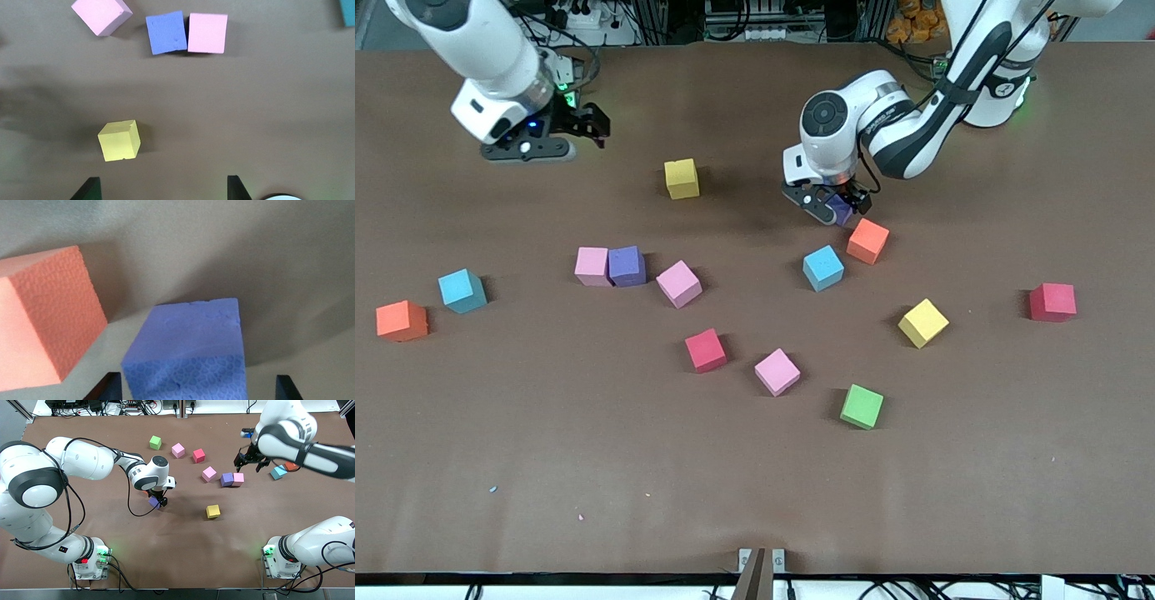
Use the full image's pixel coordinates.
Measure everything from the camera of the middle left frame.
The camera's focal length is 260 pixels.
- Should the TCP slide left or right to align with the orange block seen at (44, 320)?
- left
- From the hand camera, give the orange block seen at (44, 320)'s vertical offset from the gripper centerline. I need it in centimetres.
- up 5.0 centimeters
